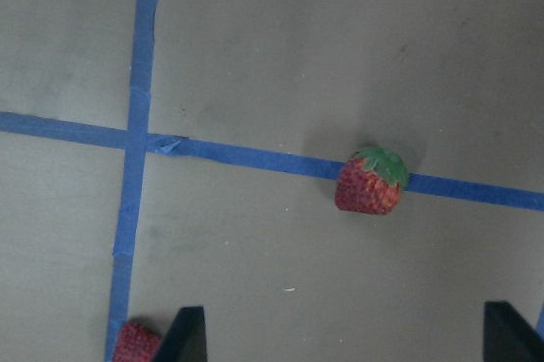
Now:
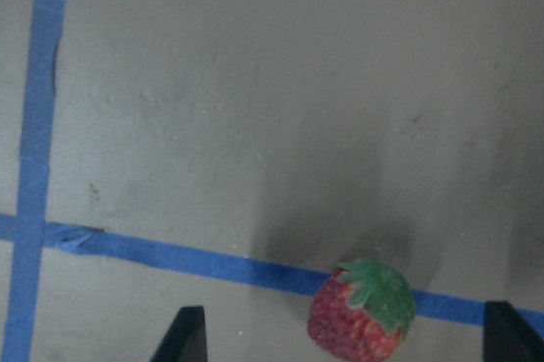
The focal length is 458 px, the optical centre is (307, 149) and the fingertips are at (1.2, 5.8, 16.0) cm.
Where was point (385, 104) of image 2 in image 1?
[381, 39]
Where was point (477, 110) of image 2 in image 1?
[445, 41]
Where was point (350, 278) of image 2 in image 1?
[363, 155]
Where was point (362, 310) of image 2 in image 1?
[372, 172]
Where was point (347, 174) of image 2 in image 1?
[357, 90]
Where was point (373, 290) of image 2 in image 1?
[378, 160]
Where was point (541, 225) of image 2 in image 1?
[495, 121]
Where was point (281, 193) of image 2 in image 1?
[312, 105]
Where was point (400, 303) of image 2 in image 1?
[398, 169]
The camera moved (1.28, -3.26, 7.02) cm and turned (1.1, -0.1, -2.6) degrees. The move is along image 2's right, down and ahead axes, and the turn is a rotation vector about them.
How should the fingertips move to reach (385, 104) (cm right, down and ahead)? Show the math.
Same point in image 1: (381, 39)
Lens distortion: small
Corrected for the turn = (381, 39) rotated by (-1.1, 0.1, 2.6) degrees = (386, 52)
Shift in y = 52 - 104 = -52 px
Pixels from centre = 52 - 149 = -97 px
Depth = (focal length * move down - pixels from centre * move ahead) / shift = (458 * (-3.26) - (-97) * 7.02) / (-52) = (-1493.08 - (-680.94)) / (-52) = -812.14 / (-52) = 15.6 cm
Right of the camera = (x - centre x) * depth / focal length = (385 - 307) * 15.6 / 458 = 2.7 cm
Down from the camera = (y - centre y) * depth / focal length = (104 - 149) * 15.6 / 458 = -1.5 cm
From the fingertips = (right, down, depth) - fingertips = (2.7, -1.5, 15.6) - (1.2, 5.8, 16.0) = (1.5, -7.3, -0.4) cm
Between the fingers? no
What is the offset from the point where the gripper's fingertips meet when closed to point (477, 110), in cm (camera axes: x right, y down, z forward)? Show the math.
Same point in image 1: (445, 41)
Lens distortion: small
Corrected for the turn = (445, 41) rotated by (-1.1, 0.1, 2.6) degrees = (450, 57)
Shift in y = 57 - 110 = -53 px
Pixels from centre = 57 - 149 = -92 px
Depth = (focal length * move down - pixels from centre * move ahead) / shift = (458 * (-3.26) - (-92) * 7.02) / (-53) = (-1493.08 - (-645.84)) / (-53) = -847.24 / (-53) = 16.0 cm
Right of the camera = (x - centre x) * depth / focal length = (477 - 307) * 16.0 / 458 = 5.9 cm
Down from the camera = (y - centre y) * depth / focal length = (110 - 149) * 16.0 / 458 = -1.4 cm
From the fingertips = (right, down, depth) - fingertips = (5.9, -1.4, 16.0) - (1.2, 5.8, 16.0) = (4.7, -7.2, 0.0) cm
Between the fingers? no
